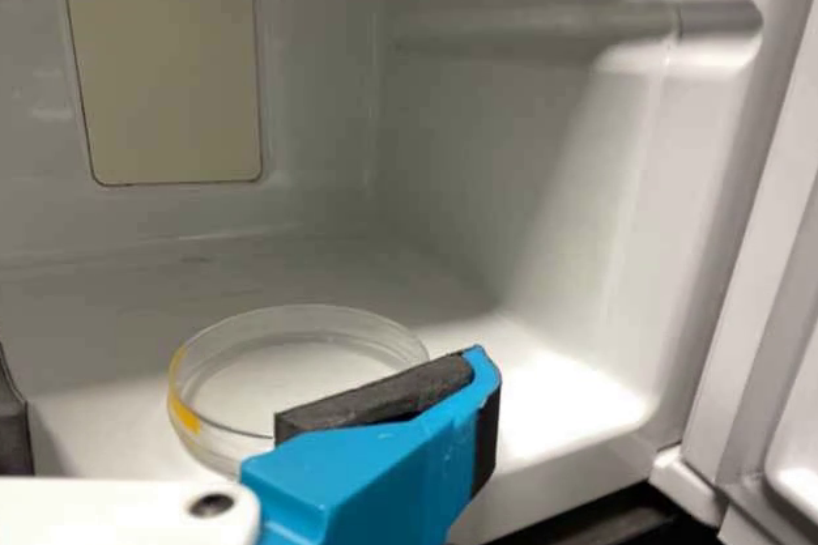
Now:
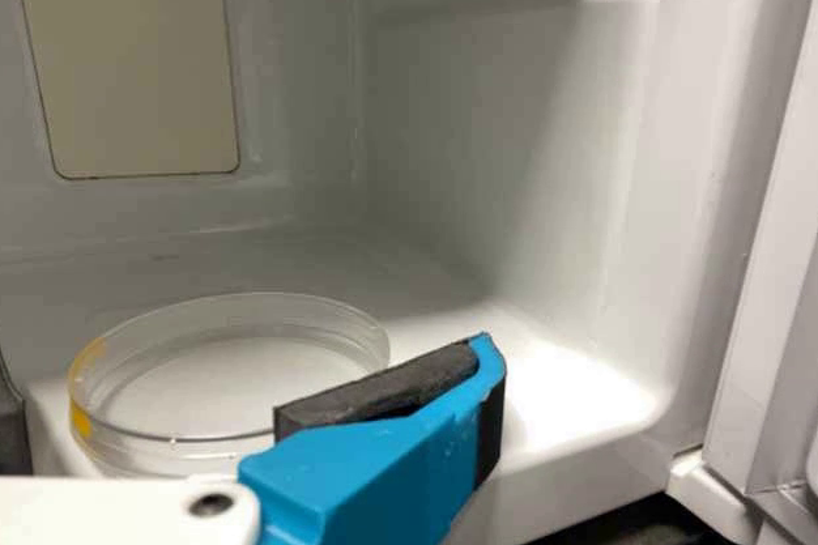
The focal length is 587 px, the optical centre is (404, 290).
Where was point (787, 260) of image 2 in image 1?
[756, 300]
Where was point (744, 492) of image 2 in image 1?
[714, 481]
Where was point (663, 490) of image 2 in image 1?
[646, 479]
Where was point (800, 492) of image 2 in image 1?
[759, 482]
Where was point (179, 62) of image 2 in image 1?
[213, 79]
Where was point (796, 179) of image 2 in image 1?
[766, 237]
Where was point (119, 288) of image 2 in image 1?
[161, 290]
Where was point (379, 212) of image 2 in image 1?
[389, 221]
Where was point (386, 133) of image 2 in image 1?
[399, 150]
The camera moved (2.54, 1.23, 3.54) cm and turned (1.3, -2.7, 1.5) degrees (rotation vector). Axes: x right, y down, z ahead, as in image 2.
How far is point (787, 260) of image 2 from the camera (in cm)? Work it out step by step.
Same point in image 1: (756, 300)
Lens distortion: small
Without the rotation = (756, 300) rotated by (-1.3, 2.7, -1.5) degrees = (795, 304)
Shift in y = 304 - 260 = 44 px
Pixels from centre = 304 - 290 = 14 px
Depth = (focal length * move down - pixels from centre * move ahead) / shift = (587 * 1.23 - 14 * 3.54) / 44 = (722.01 - 49.56) / 44 = 672.45 / 44 = 15.3 cm
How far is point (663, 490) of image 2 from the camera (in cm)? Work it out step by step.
Same point in image 1: (646, 479)
Lens distortion: small
Without the rotation = (646, 479) rotated by (-1.3, 2.7, -1.5) degrees = (686, 491)
Shift in x = 686 - 663 = 23 px
Pixels from centre = 686 - 404 = 282 px
Depth = (focal length * move right - pixels from centre * move ahead) / shift = (587 * 2.54 - 282 * 3.54) / 23 = (1490.98 - 998.28) / 23 = 492.7 / 23 = 21.4 cm
